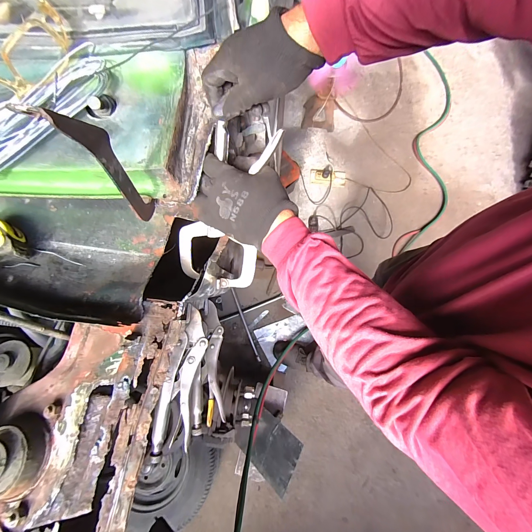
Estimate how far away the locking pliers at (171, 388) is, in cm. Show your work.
Opposite edges: (188, 304), (158, 463)
Real size parallel to the image plane ≈ 23.1 cm
Size in pixels = √((188 - 158)² + (463 - 304)²) = 162 px
Focal length ≈ 260 px
Distance = focal length · real size / size in pixels = 260 · 23.1 / 162 = 37.1 cm
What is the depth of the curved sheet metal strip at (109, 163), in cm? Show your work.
Opposite edges: (43, 108), (150, 218)
Real size parallel to the image plane ≈ 15.6 cm
Size in pixels = √((150 - 43)² + (218 - 108)²) = 153 px
Distance = focal length · real size / size in pixels = 260 · 15.6 / 153 = 26.5 cm
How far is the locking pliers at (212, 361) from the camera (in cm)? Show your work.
Opposite edges: (216, 307), (219, 415)
Real size parallel to the image plane ≈ 18.6 cm
Size in pixels = √((219 - 216)² + (415 - 307)²) = 108 px
Distance = focal length · real size / size in pixels = 260 · 18.6 / 108 = 44.8 cm
